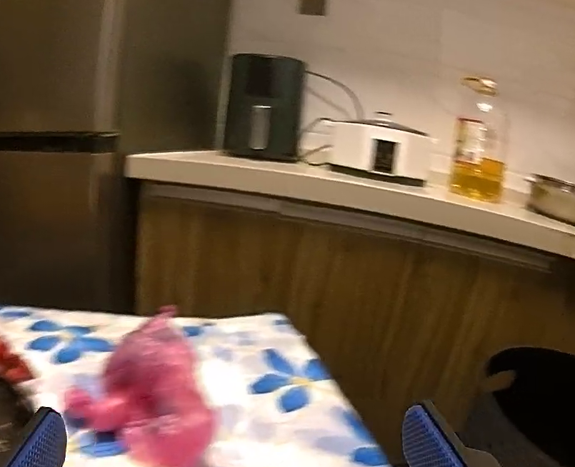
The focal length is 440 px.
From the lens, the grey fridge at pixel 46,51 is about 30.5 in away.
The spot at 7,398 is at a depth of 8.1 in.
In terms of distance to the camera, between the spot at 135,194 and the crumpled pink bag at pixel 158,399 the larger belongs to the spot at 135,194.
Compared with the spot at 11,359, the spot at 444,314 is farther from the lens by 23.2 in.
